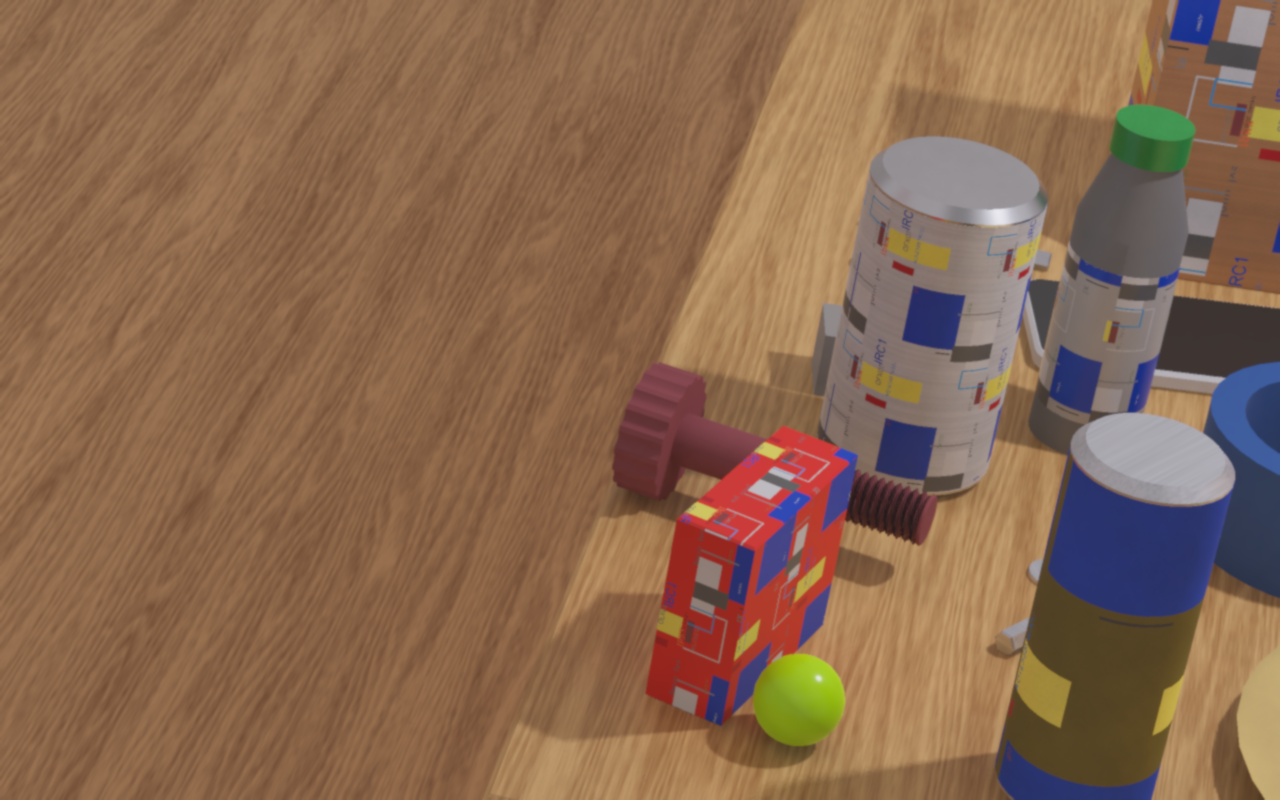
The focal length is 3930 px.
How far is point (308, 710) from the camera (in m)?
2.412
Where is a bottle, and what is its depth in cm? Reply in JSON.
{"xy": [1116, 279], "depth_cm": 147.2}
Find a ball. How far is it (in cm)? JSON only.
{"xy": [798, 700], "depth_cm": 129.1}
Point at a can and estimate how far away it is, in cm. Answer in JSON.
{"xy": [932, 311], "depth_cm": 142.1}
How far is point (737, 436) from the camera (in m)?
1.417
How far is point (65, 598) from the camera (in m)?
2.479
